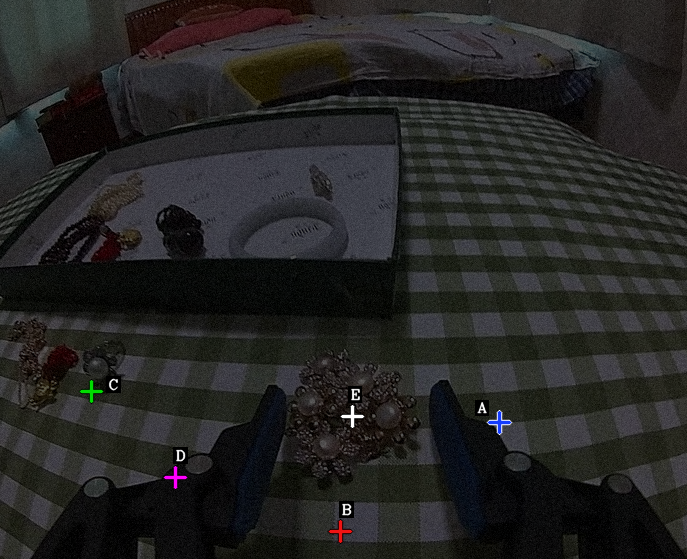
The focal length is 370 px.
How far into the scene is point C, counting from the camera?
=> Roughly 146 millimetres
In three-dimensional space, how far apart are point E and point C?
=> Roughly 135 millimetres
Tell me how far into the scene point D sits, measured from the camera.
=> Roughly 65 millimetres
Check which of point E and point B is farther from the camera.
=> Point E
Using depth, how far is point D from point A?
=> Roughly 114 millimetres
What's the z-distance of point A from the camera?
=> Roughly 122 millimetres
